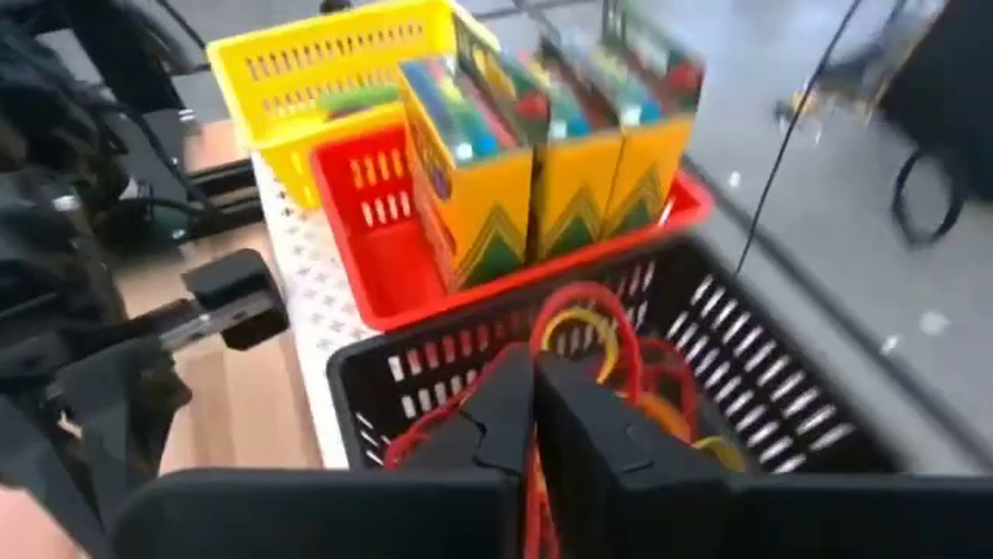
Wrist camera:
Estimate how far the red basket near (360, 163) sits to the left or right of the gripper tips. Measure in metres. 0.075 m to the left.
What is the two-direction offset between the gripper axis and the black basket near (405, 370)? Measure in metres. 0.042 m to the left, 0.038 m down.
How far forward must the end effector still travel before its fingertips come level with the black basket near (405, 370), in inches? About 2.5 in.
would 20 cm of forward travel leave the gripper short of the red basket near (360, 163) No.
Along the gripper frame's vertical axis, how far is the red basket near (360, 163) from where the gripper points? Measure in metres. 0.024 m up.
